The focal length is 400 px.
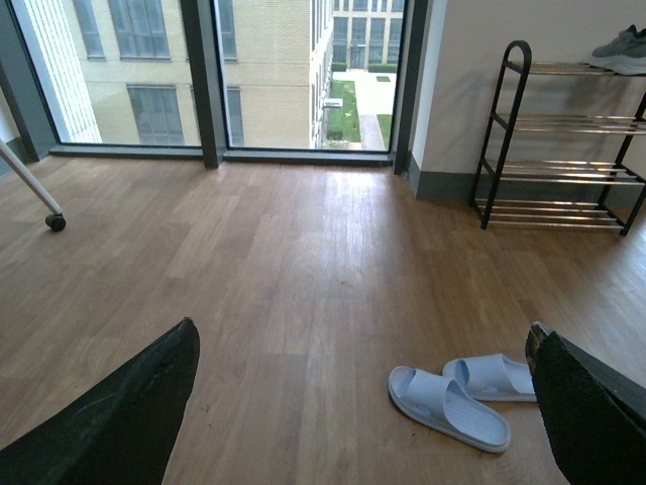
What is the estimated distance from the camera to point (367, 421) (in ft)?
2.128

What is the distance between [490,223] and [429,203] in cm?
19.7

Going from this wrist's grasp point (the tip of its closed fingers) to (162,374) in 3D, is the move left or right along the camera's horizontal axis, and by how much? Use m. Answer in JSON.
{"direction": "left", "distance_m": 0.041}

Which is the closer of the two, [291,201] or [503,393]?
[503,393]

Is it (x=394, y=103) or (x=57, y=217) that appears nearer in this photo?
(x=57, y=217)

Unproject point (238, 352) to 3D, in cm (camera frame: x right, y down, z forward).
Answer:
(-16.0, 20.0, 77.1)

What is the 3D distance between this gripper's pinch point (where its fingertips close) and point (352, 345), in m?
0.706

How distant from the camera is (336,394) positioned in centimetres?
69.1

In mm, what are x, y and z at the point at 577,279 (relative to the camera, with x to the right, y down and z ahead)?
(614, 76, 959)

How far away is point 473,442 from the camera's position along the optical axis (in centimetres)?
61.0

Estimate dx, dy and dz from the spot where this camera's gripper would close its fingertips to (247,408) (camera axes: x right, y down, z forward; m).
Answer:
(-0.132, 0.246, 0.565)

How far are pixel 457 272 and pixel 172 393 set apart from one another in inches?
38.15

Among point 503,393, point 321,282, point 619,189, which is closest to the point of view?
point 503,393

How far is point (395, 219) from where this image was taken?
120.6 centimetres

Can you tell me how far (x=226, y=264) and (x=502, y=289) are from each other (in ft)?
2.181

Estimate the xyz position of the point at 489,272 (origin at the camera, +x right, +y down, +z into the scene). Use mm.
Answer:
(408, 60, 984)

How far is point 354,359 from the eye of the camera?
29.79 inches

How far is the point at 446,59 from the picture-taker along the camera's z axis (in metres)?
1.140

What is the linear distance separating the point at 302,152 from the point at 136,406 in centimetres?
164.3

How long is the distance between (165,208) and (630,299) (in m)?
1.273

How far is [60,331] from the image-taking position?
2.673 feet

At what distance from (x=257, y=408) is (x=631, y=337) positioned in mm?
744

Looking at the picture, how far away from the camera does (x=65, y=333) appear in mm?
809

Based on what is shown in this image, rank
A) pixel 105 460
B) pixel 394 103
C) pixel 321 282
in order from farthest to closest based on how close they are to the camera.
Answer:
pixel 394 103, pixel 321 282, pixel 105 460

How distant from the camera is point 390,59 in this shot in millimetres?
1504

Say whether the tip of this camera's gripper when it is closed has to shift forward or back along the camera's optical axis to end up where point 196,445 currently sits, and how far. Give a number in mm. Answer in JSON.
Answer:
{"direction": "forward", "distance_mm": 510}

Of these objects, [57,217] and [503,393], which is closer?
[503,393]
